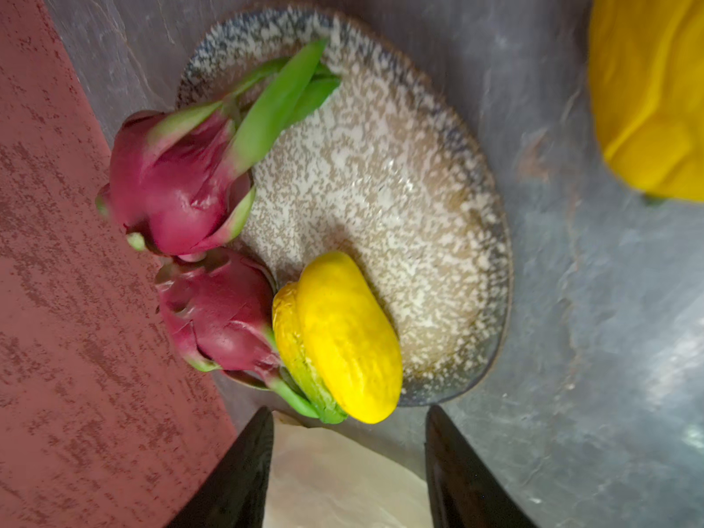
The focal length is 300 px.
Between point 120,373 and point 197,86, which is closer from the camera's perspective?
point 197,86

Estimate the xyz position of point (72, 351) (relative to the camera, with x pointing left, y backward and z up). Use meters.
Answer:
(0.396, -0.411, -0.115)

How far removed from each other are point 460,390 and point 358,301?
3.40 inches

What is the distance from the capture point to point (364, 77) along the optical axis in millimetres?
136

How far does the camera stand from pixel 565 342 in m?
0.163

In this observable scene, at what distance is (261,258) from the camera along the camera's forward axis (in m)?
0.269

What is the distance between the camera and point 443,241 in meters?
0.161

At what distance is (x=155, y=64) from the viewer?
0.232m

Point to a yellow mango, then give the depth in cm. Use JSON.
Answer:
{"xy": [340, 333], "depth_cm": 17.8}

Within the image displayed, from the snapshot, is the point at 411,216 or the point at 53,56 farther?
the point at 53,56

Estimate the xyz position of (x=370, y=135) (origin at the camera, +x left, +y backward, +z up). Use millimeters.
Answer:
(-9, -154, 63)

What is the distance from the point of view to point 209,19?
7.21 inches

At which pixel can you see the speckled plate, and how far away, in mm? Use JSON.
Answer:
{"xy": [453, 137], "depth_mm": 121}

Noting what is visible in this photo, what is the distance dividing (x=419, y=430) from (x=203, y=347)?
0.673 feet

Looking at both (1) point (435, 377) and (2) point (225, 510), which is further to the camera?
(1) point (435, 377)

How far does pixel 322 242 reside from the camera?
8.43 inches

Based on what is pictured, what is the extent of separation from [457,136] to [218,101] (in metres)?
0.113

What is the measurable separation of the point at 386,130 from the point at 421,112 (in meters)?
0.024

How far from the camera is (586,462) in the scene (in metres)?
0.195
